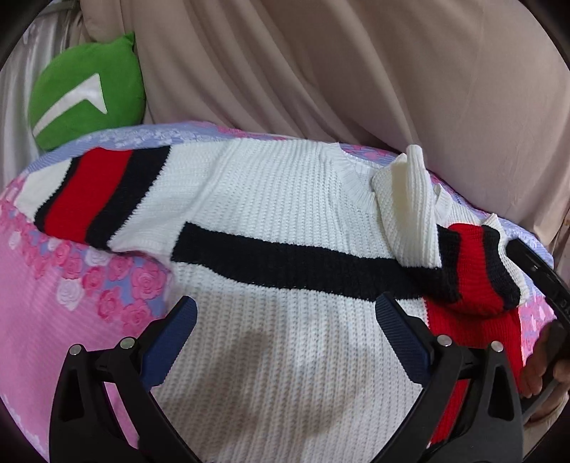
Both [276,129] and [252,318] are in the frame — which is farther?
[276,129]

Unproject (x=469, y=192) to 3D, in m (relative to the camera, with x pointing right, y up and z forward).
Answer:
(0.390, 0.082, 0.334)

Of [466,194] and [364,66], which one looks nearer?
[364,66]

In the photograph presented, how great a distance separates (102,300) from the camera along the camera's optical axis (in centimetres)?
13.1

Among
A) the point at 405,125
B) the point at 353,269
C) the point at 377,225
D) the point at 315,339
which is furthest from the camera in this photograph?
the point at 405,125

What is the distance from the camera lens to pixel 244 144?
24.5 centimetres

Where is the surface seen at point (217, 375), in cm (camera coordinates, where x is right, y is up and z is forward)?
(-4.4, -9.4, 11.6)

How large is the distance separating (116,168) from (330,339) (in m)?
0.289

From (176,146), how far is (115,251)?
151 millimetres

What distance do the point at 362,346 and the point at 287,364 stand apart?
0.057 metres

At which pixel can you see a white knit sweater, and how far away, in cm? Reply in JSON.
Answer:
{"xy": [285, 199], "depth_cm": 21.7}

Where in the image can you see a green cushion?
[86,96]

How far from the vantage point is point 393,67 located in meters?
0.216

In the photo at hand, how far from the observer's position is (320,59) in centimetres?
25.3

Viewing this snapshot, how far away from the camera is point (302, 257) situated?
0.182 m

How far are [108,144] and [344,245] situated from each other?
37.6 centimetres

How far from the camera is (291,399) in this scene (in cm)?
11.3

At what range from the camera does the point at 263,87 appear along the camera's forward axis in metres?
0.321

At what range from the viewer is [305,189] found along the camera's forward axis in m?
0.231

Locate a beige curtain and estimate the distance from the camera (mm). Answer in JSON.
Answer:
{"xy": [356, 71], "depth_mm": 245}
